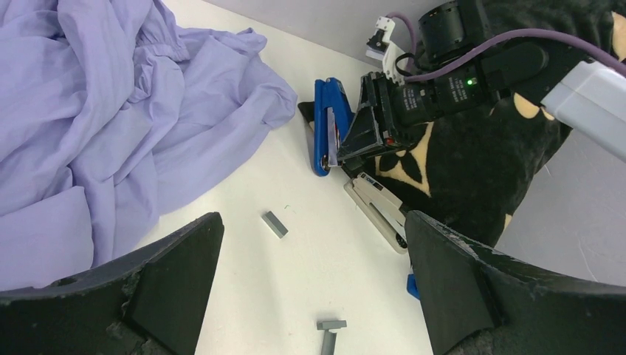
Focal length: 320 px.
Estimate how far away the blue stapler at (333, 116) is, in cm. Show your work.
Real size ≈ 13.5 cm
Endpoints: (333, 166), (334, 78)
Apparent size = √((334 - 333)² + (166 - 78)²) = 88 px
Distance from the camera = focal length × real size / apparent size = 320 × 13.5 / 88 = 49.1 cm
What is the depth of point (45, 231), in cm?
20.8
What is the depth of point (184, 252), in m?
0.11
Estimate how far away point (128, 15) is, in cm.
34.5
